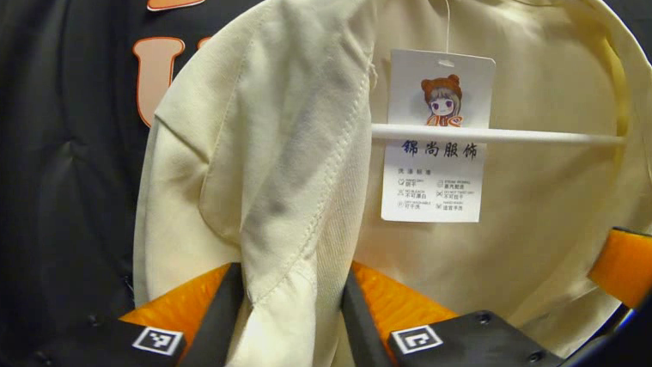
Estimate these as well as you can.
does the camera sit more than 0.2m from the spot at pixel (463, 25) No.
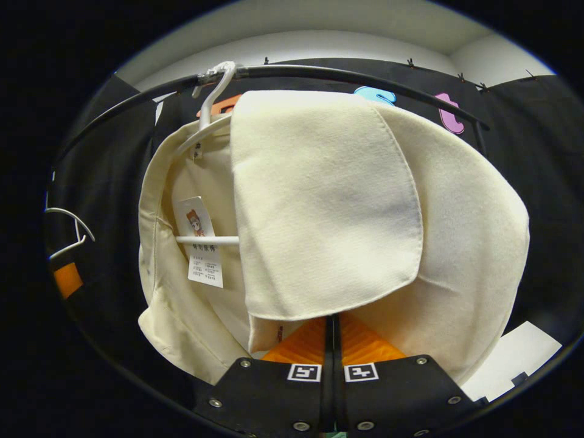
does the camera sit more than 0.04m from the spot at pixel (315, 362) Yes.
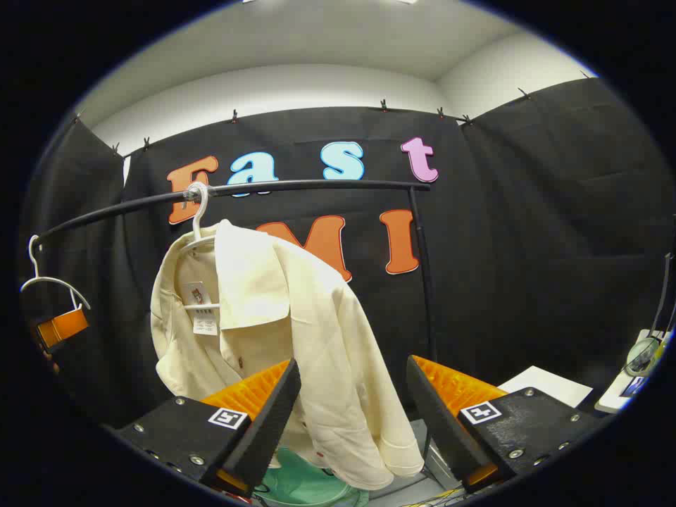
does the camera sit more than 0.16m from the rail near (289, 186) Yes.
